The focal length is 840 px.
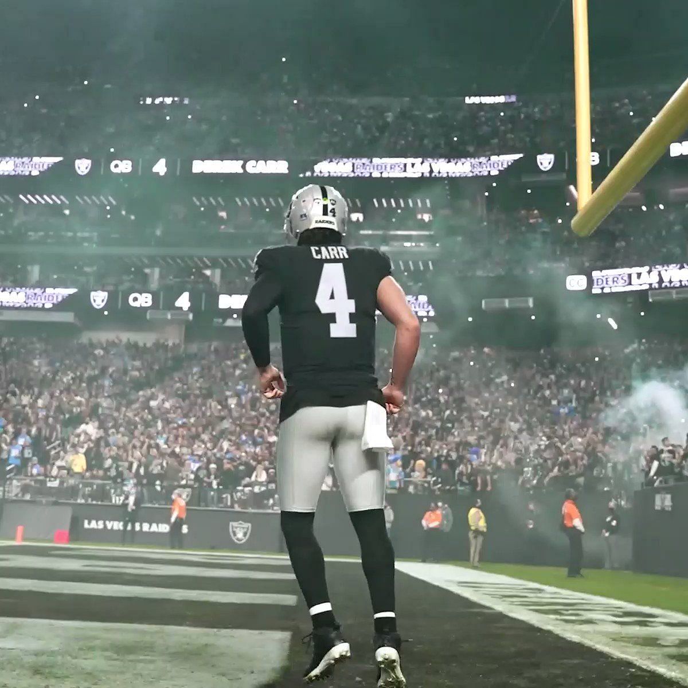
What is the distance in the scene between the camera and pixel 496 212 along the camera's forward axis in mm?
34781

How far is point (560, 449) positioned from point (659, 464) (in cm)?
446

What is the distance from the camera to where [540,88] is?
41.4m

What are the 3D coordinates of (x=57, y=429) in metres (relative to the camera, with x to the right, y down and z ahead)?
(-8.28, 2.46, 24.28)

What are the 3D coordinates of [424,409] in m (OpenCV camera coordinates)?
(2.50, 2.04, 26.14)

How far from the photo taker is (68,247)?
110 feet

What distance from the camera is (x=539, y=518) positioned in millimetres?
19172

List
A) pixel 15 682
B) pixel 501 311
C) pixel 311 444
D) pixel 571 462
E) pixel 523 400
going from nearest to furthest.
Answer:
pixel 15 682 < pixel 311 444 < pixel 571 462 < pixel 523 400 < pixel 501 311

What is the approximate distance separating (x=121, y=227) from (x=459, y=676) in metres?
33.0

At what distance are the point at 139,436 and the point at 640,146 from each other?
2178 centimetres

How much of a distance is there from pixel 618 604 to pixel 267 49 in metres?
36.8

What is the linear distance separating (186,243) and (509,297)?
13.0m

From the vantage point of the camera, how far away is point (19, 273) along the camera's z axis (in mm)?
33188

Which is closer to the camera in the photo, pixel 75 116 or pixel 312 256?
pixel 312 256

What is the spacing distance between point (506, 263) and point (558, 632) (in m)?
27.6

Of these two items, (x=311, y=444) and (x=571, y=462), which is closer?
(x=311, y=444)

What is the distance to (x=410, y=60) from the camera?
39812mm

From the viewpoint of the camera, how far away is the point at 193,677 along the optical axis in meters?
3.09

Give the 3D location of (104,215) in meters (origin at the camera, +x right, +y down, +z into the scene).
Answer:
(-9.79, -5.26, 34.41)

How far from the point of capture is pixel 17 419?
25.0 m

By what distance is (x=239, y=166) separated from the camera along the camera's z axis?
3362 centimetres

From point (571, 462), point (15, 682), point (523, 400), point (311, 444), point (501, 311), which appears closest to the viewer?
point (15, 682)

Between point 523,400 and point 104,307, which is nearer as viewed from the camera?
point 523,400
